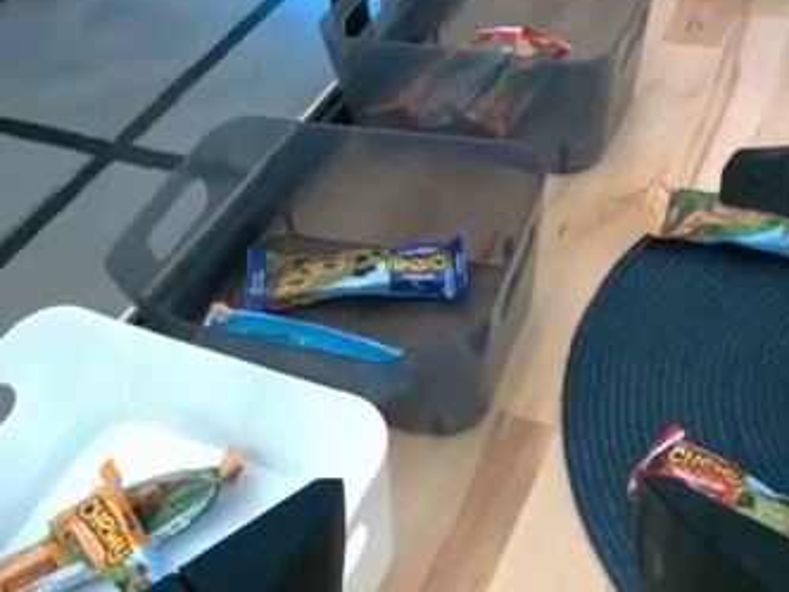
> State the gripper-frame displacement from the fingertips to the orange-brown bar at 110,528. In millimeters, please. A rough figure will do. Answer in a sentence.
The fingertips need to go 144 millimetres to the left, 115 millimetres down and 189 millimetres forward.
